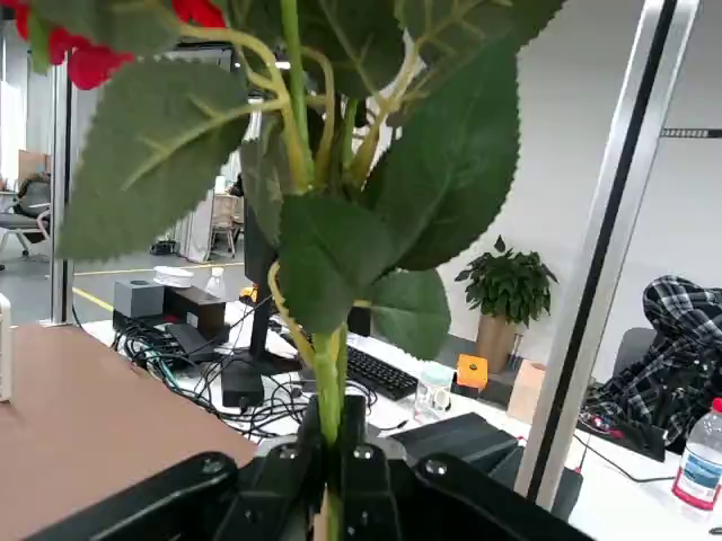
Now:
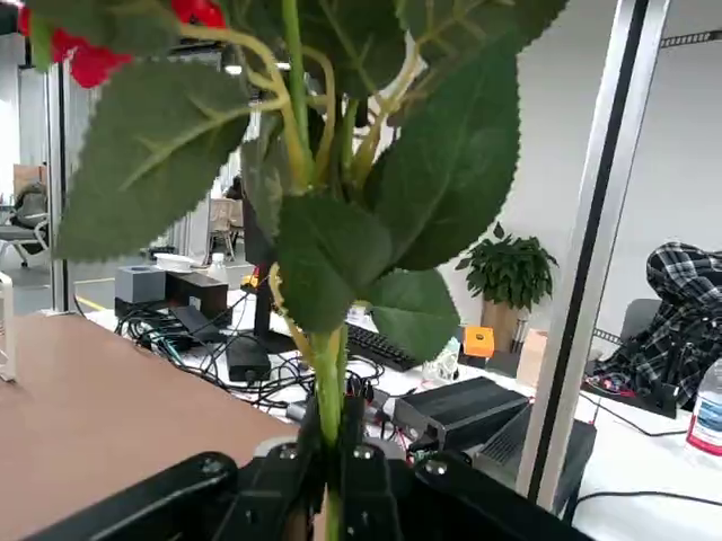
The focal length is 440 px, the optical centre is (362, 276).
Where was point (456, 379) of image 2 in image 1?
[447, 412]
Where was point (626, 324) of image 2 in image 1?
[621, 352]
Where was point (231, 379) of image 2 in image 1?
[225, 405]
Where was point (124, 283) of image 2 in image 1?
[123, 297]
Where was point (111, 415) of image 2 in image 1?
[103, 443]
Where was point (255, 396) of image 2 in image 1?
[247, 424]
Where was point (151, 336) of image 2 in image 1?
[147, 355]
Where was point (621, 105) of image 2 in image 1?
[618, 195]
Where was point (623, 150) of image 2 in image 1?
[618, 239]
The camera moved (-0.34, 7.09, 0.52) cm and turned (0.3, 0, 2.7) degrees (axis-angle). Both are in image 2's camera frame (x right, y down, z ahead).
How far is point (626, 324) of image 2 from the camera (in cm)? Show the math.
Match in image 1: (621, 352)
Lens distortion: small
Corrected for the turn = (621, 352) rotated by (-0.3, 0, -2.7) degrees = (625, 342)
Shift in y = 342 - 324 = 18 px
Pixels from centre = 342 - 276 = 66 px
Depth = (focal length * move down - pixels from centre * move ahead) / shift = (440 * 7.09 - 66 * 0.52) / 18 = (3119.6 - 34.32) / 18 = 3085.28 / 18 = 171.4 cm
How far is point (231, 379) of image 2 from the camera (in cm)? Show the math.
Match in image 1: (225, 405)
Lens distortion: small
Corrected for the turn = (225, 405) rotated by (-0.3, 0, -2.7) degrees = (231, 414)
Shift in y = 414 - 379 = 35 px
Pixels from centre = 414 - 276 = 138 px
Depth = (focal length * move down - pixels from centre * move ahead) / shift = (440 * 7.09 - 138 * 0.52) / 35 = (3119.6 - 71.76) / 35 = 3047.84 / 35 = 87.1 cm
